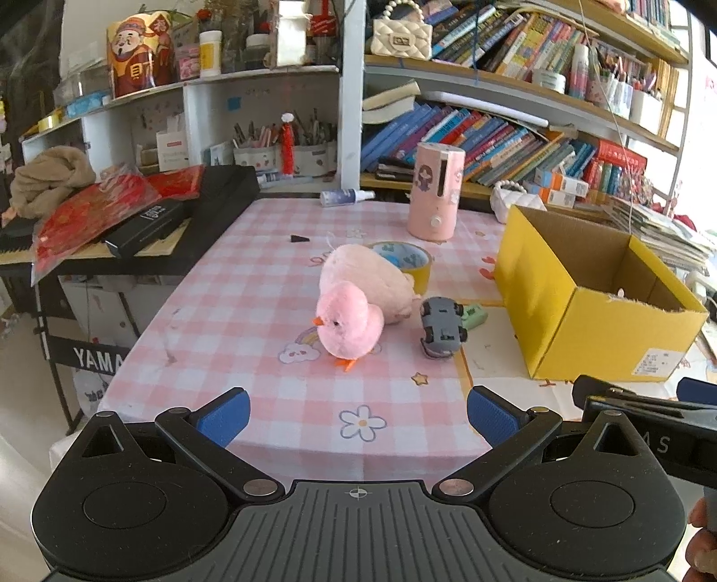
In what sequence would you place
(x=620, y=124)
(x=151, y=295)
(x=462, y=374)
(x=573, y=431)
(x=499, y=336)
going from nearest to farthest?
(x=573, y=431) → (x=462, y=374) → (x=499, y=336) → (x=620, y=124) → (x=151, y=295)

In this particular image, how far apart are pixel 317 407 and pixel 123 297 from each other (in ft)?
3.55

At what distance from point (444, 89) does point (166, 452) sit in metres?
0.88

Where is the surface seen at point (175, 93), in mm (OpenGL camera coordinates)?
(-599, 701, -796)

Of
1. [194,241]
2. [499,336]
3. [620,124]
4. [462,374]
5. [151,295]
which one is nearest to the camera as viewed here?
[462,374]

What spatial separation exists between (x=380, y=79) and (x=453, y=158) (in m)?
0.47

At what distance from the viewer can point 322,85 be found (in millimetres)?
809

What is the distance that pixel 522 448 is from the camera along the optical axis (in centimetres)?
7.1

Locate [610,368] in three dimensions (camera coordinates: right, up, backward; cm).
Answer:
(28.6, -6.7, -30.0)

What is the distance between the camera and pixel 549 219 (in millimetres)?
418

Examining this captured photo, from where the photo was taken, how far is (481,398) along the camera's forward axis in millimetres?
121

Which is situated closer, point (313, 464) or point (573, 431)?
point (573, 431)

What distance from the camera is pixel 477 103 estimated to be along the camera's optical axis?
626 mm

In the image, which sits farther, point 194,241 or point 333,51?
point 333,51

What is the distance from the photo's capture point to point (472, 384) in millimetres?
315

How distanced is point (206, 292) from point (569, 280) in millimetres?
429

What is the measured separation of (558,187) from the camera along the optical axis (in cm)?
69.8

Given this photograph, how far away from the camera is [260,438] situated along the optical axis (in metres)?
0.26

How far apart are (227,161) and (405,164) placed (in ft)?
1.68

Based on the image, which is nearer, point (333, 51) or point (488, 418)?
point (488, 418)

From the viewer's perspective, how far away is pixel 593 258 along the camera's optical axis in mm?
442

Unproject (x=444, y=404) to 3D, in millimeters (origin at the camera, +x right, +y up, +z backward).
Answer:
(79, -89, -297)

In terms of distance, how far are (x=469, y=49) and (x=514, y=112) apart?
18.5 centimetres
